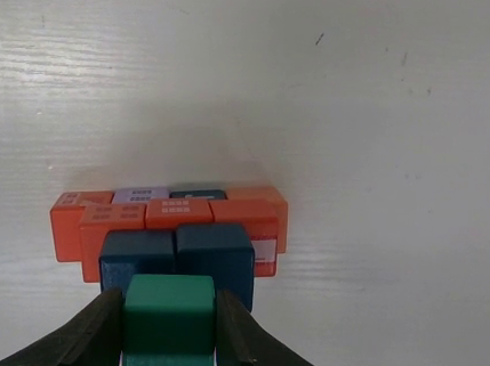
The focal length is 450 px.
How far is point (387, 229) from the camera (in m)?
0.27
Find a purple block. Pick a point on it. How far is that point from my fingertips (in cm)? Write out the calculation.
Where the fingertips would meet: at (168, 299), depth: about 14.9 cm
Purple block: at (142, 194), depth: about 24.1 cm
Forward = object depth - fingertip depth = 24.1 - 14.9 = 9.2 cm
Right of the fingertips: about -1.8 cm
Down from the fingertips: about -4.5 cm
Distance = sqrt(forward^2 + right^2 + down^2) = sqrt(9.2^2 + (-1.8)^2 + (-4.5)^2) = 10.4 cm
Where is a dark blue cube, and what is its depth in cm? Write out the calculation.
Location: (217, 251)
Edges: (177, 267), (254, 267)
Apparent size = 254 - 177 = 77 px
True size: about 3.0 cm
Depth = focal length * true size / apparent size = 450 * 3.0 / 77 = 17.5 cm
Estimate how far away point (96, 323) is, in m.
0.11
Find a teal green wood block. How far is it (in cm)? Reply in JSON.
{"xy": [169, 308], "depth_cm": 13.7}
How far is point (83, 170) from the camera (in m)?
0.25
